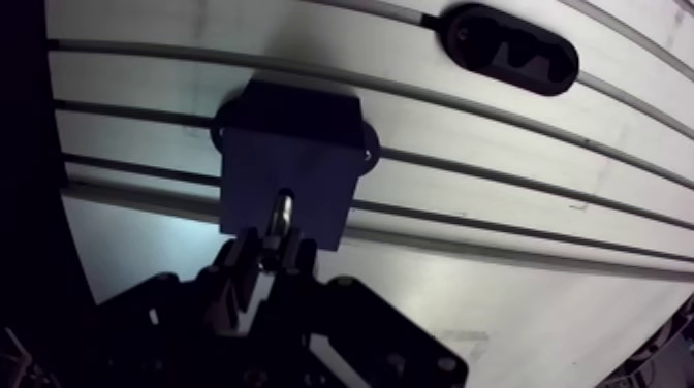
Give the 3D distance separating point (160, 208) and point (644, 271).
a) 21.1 inches
b) 37.9 inches
c) 67.9 inches
d) 11.8 inches
a)
What's the depth of point (280, 65) in this frame?
a) 5.0 inches
b) 9.8 inches
b)
Point (644, 271) and point (160, 208): which is further from the camera?
a) point (644, 271)
b) point (160, 208)
a)
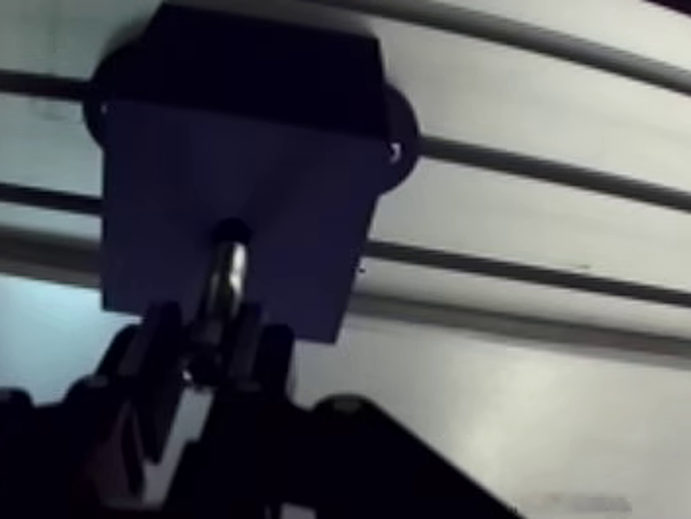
Give the 3D distance separating point (116, 167) and point (680, 237).
a) 43.0 inches
b) 9.1 inches
c) 19.8 inches
b)
What's the depth of point (615, 218) in this frame?
a) 6.1 inches
b) 11.5 inches
c) 21.7 inches
b)
Point (680, 237) and point (136, 185): which is further from the camera?
a) point (680, 237)
b) point (136, 185)
a)
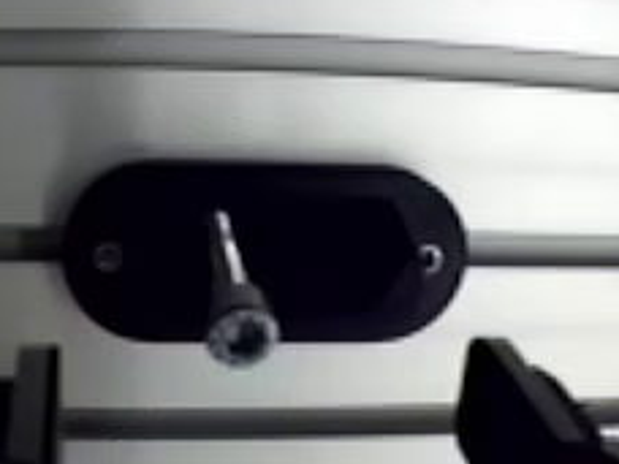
Give the 3D distance separating point (196, 462) and point (357, 25).
a) 8.4 inches
b) 14.4 inches
c) 4.9 inches
d) 2.9 inches
c)
What's the depth of point (85, 156) in this frame?
a) 10.1 inches
b) 5.6 inches
a)
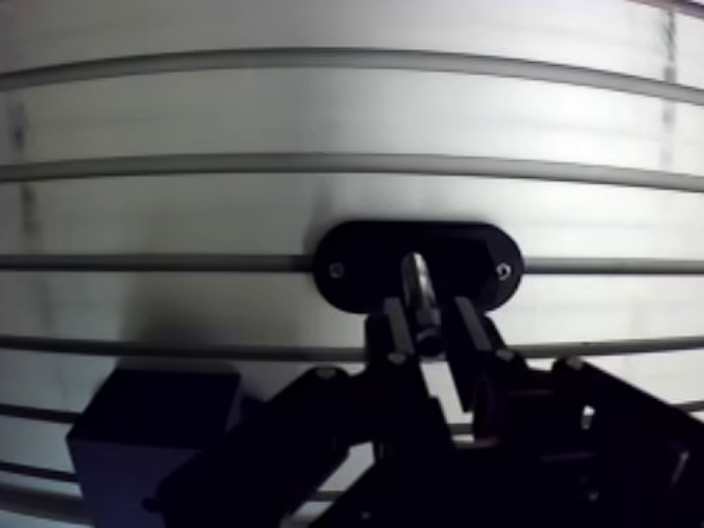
Give the 3D distance separating point (146, 499) and point (669, 486).
a) 18.3 inches
b) 8.4 inches
c) 1.8 inches
d) 3.9 inches
b)
What's the depth of point (63, 289) in this frame?
a) 10.4 inches
b) 39.8 inches
c) 20.4 inches
d) 77.7 inches
a)
